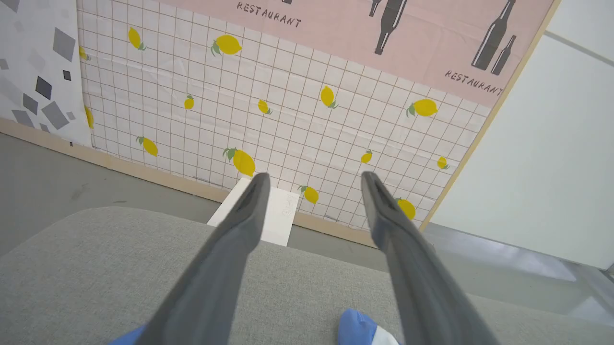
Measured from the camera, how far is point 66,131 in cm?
84.0

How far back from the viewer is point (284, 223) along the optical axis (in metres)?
0.70

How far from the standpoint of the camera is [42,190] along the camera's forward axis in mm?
744

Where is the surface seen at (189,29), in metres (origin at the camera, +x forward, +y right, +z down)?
(0.652, -0.327, -0.377)

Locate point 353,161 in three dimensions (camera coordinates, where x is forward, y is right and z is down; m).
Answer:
(0.778, 0.157, -0.007)

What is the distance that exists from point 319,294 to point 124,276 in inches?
8.56

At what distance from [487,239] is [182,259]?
133.0 centimetres

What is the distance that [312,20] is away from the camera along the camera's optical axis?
2.025 ft

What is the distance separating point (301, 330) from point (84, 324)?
0.653 feet

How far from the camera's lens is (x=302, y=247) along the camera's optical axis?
0.85 m

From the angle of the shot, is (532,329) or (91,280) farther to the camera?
(532,329)

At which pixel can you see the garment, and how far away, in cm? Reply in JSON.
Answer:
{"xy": [362, 330], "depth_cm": 22.4}

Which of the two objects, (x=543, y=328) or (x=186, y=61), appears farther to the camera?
(x=186, y=61)

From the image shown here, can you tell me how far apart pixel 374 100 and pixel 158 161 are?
0.78m

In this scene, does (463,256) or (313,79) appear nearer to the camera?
(313,79)

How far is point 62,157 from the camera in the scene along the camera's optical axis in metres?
0.89

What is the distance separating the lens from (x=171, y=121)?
78.0 cm

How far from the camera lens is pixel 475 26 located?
1.925 ft

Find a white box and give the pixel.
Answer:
[268, 216]
